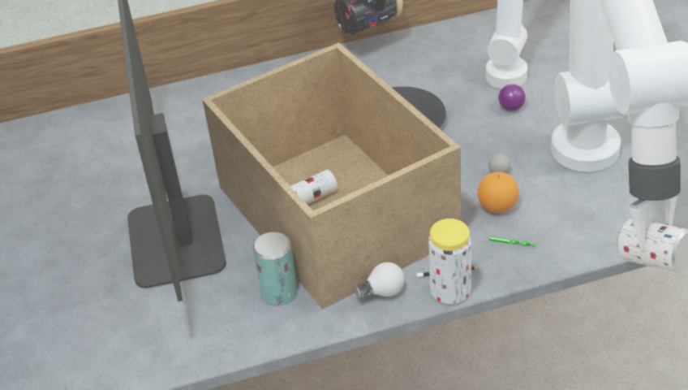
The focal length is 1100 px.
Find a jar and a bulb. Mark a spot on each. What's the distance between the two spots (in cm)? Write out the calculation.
Jar: pixel (449, 261), depth ≈ 183.1 cm
Bulb: pixel (382, 281), depth ≈ 189.6 cm
Difference across the image ≈ 11.7 cm
Depth difference = 189.6 - 183.1 = 6.5 cm
Straight-line distance = sqrt(difference across the image^2 + depth difference^2) = sqrt(11.7^2 + 6.5^2) = 13.4 cm
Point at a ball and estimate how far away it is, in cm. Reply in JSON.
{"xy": [499, 163], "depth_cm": 212.0}
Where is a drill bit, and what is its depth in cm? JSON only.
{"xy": [510, 241], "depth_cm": 200.4}
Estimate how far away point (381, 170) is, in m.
2.18
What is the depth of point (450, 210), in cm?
196.4
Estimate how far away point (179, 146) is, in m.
2.29
